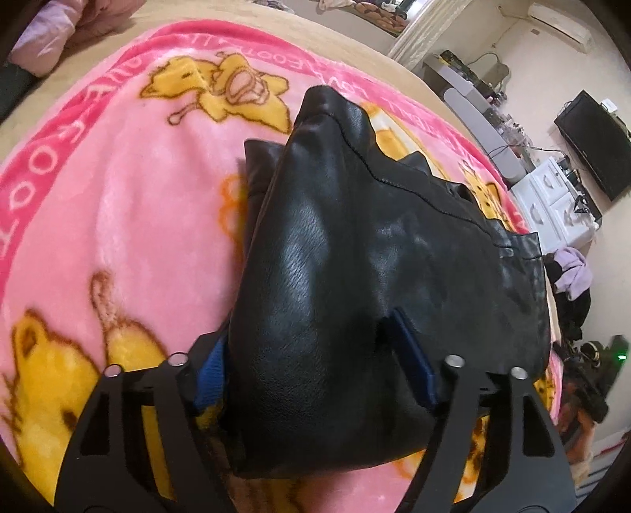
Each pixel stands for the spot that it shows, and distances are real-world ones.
- pixel column 135, row 250 ↔ pixel column 448, row 263 distance: 220 mm
- pink cartoon-print blanket pixel: column 118, row 205
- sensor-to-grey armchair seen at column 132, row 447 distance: can't see any grey armchair
- pixel column 308, row 83 depth estimate: 324 mm
